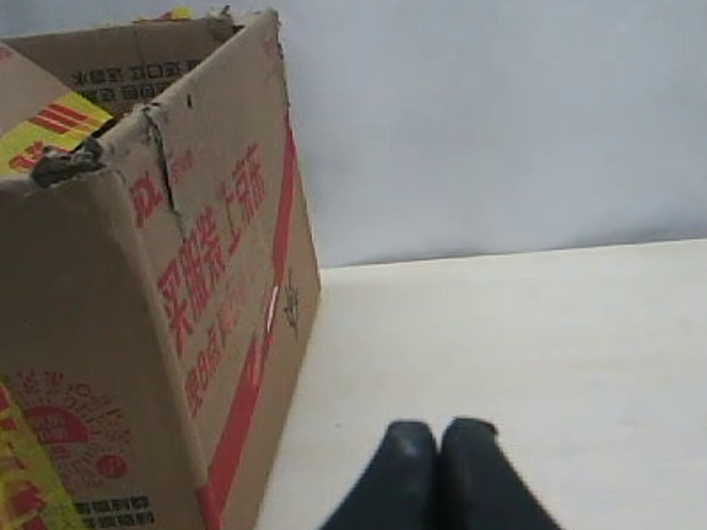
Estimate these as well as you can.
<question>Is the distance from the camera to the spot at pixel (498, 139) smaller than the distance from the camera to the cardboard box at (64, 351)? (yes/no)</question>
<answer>No.</answer>
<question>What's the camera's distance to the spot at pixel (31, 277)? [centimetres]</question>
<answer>33.5 cm.</answer>
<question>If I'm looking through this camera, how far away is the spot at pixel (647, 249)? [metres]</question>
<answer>About 0.689 m from the camera.</answer>
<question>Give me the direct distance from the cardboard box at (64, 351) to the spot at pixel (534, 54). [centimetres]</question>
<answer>I get 45.0 cm.</answer>
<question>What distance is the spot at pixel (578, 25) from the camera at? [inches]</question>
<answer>Somewhere near 25.9 in.</answer>
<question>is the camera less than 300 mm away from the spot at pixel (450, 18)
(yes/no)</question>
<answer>No.</answer>
